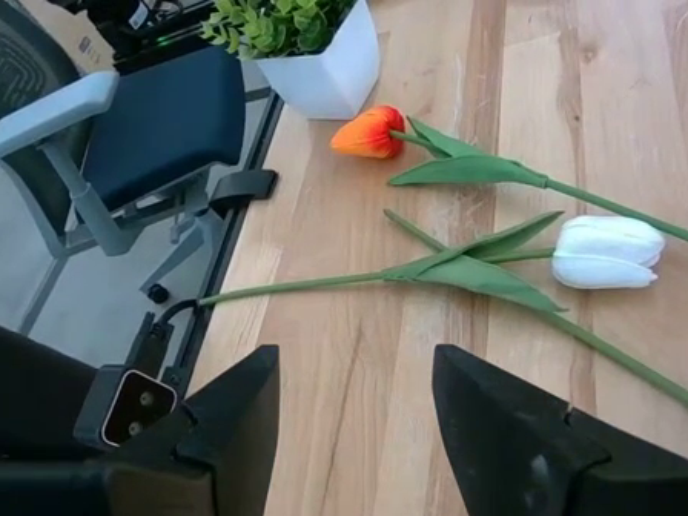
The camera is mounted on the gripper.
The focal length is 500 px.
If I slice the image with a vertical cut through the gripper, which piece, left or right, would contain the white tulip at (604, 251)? right
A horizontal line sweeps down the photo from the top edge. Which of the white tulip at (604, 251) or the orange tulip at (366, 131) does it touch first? the orange tulip
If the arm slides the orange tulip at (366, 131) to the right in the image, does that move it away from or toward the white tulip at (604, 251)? toward
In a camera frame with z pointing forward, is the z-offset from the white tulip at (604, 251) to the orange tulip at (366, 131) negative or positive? positive
